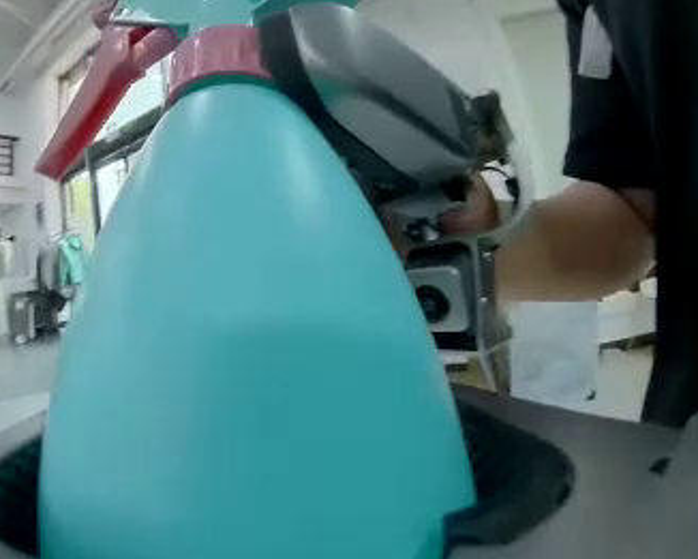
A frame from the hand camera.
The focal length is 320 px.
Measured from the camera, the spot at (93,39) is 292 centimetres away.
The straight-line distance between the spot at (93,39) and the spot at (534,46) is 549 centimetres.
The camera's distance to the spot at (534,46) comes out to 204 centimetres.
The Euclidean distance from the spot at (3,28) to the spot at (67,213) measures 339 centimetres.
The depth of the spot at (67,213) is 361 centimetres.
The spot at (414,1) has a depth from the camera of 201 centimetres.
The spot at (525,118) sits 214 centimetres from the camera.
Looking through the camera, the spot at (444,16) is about 201 centimetres away.
